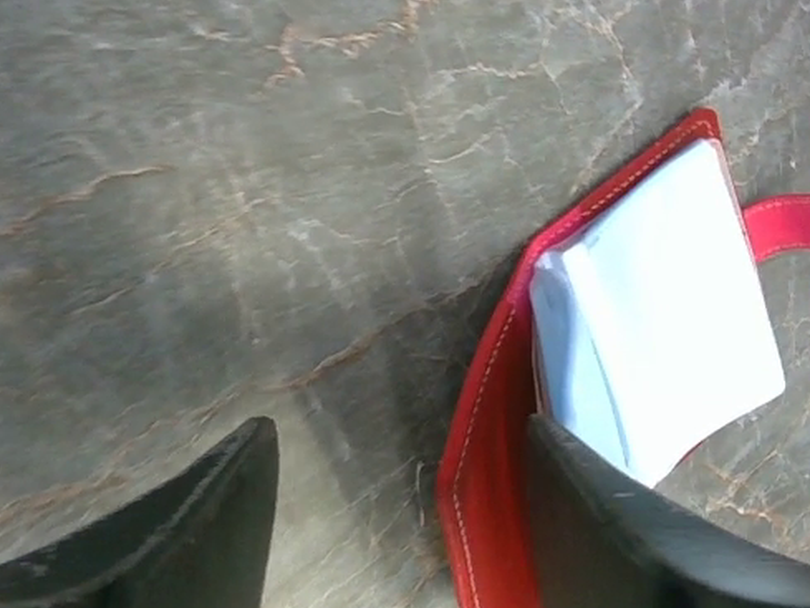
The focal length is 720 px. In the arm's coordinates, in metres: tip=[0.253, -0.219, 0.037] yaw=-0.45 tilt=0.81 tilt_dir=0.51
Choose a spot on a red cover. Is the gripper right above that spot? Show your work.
Red cover: at (794, 221)
Spot straight below the gripper: (338, 395)
Offset right in the image: about 0.165 m
Offset up in the image: about 0.035 m
Image right, in the arm's axes = (cos(yaw), sin(yaw)) = (cos(-0.45), sin(-0.45)) = (0.900, -0.435)
Image up, in the arm's axes = (-sin(yaw), cos(yaw)) = (0.435, 0.900)
Move = offset right * image right + offset up * image up = 0.165 * (0.900, -0.435) + 0.035 * (0.435, 0.900) = (0.164, -0.040) m
Goal = tip + move = (0.253, -0.219) + (0.164, -0.040) = (0.417, -0.259) m
Distance to move = sqrt(0.164^2 + (-0.040)^2) = 0.169 m
Lined up (within 0.02 m)? 0.169 >= 0.02, so no
